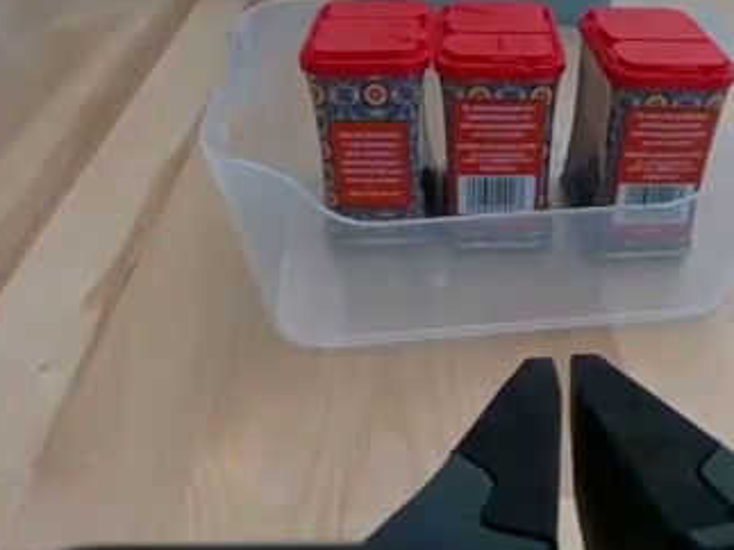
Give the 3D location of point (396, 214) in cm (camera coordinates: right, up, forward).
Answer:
(1.3, 2.4, 29.5)

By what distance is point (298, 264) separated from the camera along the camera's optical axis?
252 millimetres

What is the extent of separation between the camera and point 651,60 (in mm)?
244

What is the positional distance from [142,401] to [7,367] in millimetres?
54

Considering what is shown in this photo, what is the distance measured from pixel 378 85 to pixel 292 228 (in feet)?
0.205

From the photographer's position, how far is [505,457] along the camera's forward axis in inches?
2.84

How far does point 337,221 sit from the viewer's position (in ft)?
0.782

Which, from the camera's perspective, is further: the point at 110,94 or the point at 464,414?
the point at 110,94

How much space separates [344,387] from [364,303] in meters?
0.030

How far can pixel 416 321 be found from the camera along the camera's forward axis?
0.270 metres

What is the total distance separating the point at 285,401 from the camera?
0.836 ft

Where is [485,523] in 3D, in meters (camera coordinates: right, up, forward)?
(0.010, -0.021, 0.060)

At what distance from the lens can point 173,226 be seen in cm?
33.8

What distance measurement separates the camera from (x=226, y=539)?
21.6cm

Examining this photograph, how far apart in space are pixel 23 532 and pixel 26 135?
0.826ft

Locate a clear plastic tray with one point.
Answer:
[271, 192]

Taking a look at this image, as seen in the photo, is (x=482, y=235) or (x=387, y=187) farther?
(x=387, y=187)

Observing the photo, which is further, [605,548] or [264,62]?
[264,62]
